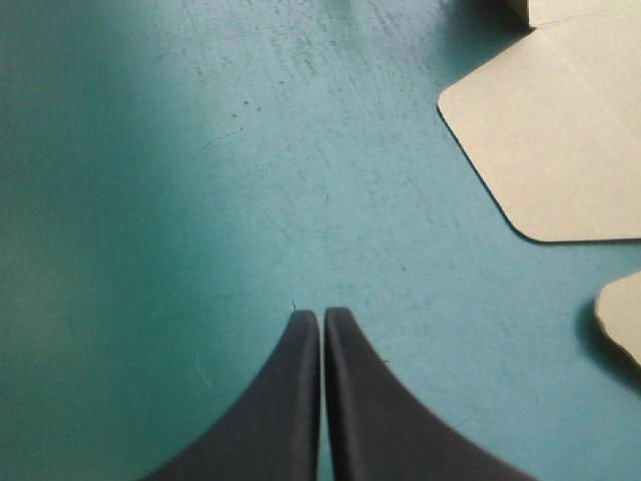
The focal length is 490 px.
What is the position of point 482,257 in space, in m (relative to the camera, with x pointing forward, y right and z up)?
(0.280, 0.094, -0.023)

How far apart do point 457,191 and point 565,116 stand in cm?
9.5

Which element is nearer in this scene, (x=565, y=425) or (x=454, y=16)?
(x=565, y=425)

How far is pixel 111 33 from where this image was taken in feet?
1.226

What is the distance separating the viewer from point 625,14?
0.374 metres

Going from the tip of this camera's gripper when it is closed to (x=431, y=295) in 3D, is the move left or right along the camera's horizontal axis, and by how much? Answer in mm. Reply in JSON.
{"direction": "right", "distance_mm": 61}

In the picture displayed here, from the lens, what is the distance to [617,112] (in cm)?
32.6

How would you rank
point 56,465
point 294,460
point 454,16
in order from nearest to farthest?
1. point 294,460
2. point 56,465
3. point 454,16

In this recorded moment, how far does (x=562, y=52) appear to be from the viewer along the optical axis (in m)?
0.355

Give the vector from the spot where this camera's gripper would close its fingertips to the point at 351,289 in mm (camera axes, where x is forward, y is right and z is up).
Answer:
(155, 18, -9)

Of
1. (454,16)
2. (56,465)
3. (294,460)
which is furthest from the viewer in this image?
(454,16)

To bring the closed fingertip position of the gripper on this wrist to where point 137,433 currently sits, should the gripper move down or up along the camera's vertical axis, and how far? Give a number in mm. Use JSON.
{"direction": "down", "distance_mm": 76}

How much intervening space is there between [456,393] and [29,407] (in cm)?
21.5

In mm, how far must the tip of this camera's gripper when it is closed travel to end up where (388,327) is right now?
153

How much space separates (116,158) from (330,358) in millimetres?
265

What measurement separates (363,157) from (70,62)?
0.733 ft

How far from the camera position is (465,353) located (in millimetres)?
256

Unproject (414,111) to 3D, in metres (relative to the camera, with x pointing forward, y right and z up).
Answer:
(0.332, 0.065, 0.070)

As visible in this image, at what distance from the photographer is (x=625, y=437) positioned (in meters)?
0.238

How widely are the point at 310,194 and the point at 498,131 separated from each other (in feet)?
0.424

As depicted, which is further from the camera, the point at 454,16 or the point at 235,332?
the point at 454,16

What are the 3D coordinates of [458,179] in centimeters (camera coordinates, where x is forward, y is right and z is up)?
(30.5, 8.7, 2.2)

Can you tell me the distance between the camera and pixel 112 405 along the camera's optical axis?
0.831 feet

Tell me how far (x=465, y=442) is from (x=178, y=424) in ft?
0.708

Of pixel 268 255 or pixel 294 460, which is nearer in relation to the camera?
pixel 294 460

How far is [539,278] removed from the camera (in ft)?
0.897

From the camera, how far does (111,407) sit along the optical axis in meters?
0.253
